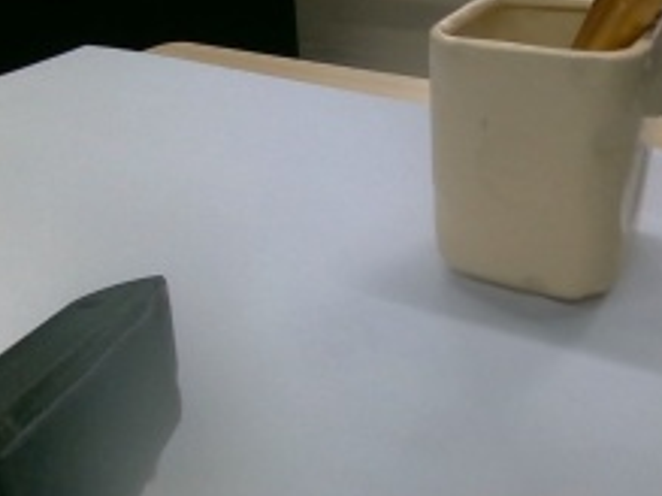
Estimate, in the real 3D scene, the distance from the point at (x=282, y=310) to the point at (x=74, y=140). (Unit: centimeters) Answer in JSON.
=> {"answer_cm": 26.2}
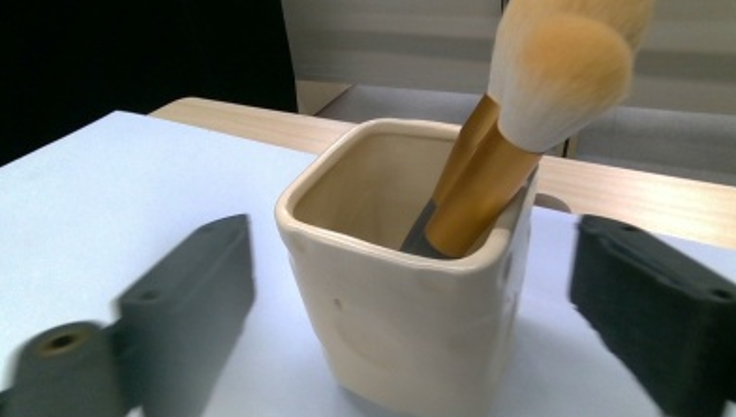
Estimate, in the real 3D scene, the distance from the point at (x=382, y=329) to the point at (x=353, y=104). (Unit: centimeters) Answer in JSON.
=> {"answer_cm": 183.6}
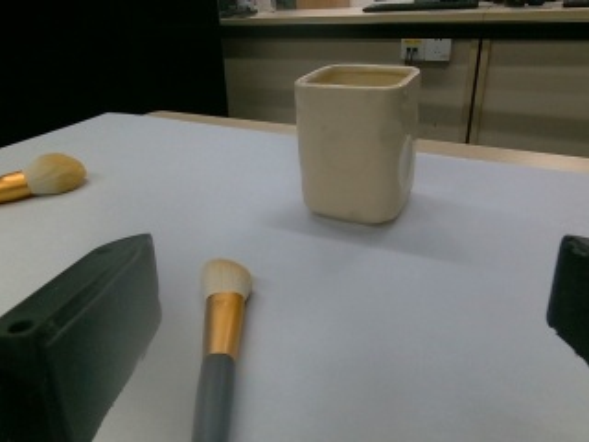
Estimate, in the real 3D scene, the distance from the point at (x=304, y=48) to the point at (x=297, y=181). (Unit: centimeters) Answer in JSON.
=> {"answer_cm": 134.9}
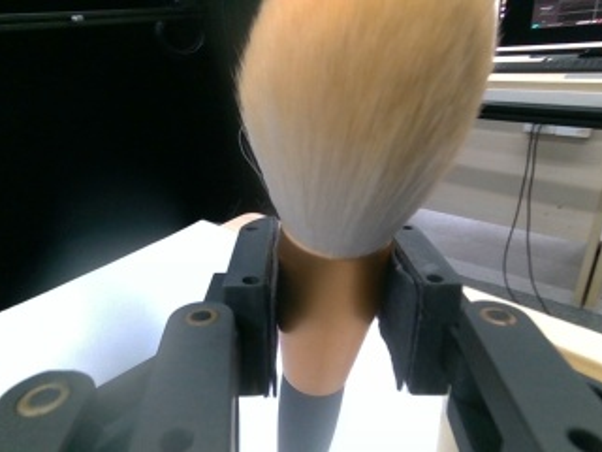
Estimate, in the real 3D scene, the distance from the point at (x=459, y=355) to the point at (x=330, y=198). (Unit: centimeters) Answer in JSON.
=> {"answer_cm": 3.6}
